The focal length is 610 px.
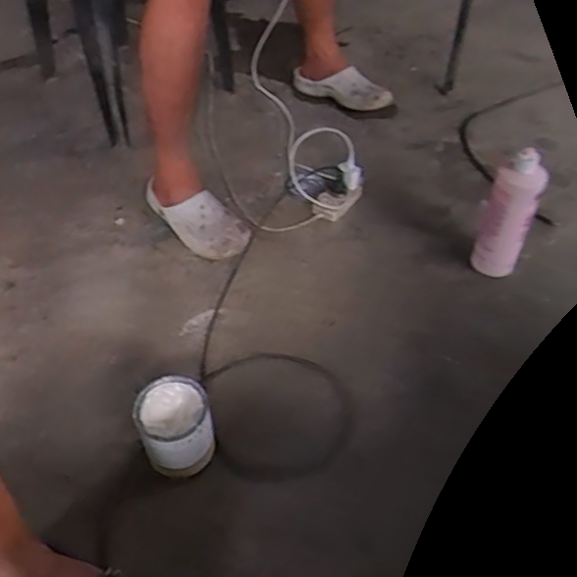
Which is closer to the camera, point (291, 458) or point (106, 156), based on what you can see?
point (291, 458)

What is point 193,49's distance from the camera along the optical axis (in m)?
0.98

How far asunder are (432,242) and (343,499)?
59.0cm

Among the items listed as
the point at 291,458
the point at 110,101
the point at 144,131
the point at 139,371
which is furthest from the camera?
the point at 144,131

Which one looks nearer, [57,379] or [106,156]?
[57,379]

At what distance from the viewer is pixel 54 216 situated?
1.25 meters

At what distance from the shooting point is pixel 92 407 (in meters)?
0.96

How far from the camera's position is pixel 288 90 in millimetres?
1580

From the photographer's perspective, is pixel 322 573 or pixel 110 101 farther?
pixel 110 101

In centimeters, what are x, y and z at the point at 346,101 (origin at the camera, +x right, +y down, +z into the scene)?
(14.6, -46.9, 152.8)

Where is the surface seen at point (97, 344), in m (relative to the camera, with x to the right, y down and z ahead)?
(-0.328, 0.097, 1.047)

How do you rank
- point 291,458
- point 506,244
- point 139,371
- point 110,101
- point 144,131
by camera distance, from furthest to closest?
point 144,131, point 110,101, point 506,244, point 139,371, point 291,458

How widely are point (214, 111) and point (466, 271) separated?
77.7cm

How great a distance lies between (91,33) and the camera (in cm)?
121.2

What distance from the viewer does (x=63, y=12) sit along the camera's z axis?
162.7 centimetres

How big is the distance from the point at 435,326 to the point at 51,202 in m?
0.82

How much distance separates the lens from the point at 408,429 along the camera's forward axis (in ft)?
3.06

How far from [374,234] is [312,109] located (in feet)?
1.66

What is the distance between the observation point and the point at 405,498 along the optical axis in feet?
2.79

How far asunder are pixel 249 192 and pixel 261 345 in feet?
1.38

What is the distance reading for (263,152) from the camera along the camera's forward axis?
57.08 inches

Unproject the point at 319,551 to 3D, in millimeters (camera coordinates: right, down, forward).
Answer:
(41, 349, 808)

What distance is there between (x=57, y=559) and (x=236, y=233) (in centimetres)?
63.2
